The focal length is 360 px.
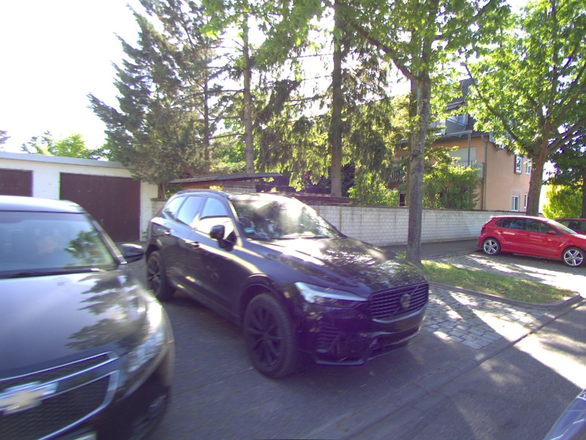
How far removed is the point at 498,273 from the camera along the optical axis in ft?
28.0

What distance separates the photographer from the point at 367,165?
491 inches

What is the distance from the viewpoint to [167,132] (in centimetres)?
1226

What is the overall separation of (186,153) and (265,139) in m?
2.96

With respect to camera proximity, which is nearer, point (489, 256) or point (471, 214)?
point (489, 256)

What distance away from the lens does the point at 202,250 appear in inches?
167

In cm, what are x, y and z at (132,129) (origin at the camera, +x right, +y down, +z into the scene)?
(-488, -262, 1104)

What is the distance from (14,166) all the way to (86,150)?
7742 mm

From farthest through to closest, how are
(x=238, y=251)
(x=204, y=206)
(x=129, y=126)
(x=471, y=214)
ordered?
(x=471, y=214)
(x=129, y=126)
(x=204, y=206)
(x=238, y=251)

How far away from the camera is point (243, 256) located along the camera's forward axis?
3669 millimetres

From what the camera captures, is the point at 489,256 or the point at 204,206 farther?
the point at 489,256

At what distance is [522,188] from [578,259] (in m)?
21.3

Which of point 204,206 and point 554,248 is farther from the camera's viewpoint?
point 554,248

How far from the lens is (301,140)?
13.8 meters

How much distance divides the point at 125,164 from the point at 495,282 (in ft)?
34.4

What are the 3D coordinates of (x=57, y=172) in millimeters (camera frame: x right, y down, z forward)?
(-7197, -1391, 11161)

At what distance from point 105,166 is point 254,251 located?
1035cm

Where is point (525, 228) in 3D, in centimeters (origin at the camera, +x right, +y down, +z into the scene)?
(782, 27, 1217)

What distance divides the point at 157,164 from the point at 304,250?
903 centimetres

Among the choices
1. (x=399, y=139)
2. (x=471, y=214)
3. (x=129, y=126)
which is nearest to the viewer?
(x=129, y=126)

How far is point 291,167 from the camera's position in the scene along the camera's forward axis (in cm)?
1407

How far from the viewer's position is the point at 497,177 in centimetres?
2606

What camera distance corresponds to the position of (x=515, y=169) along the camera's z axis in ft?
92.6
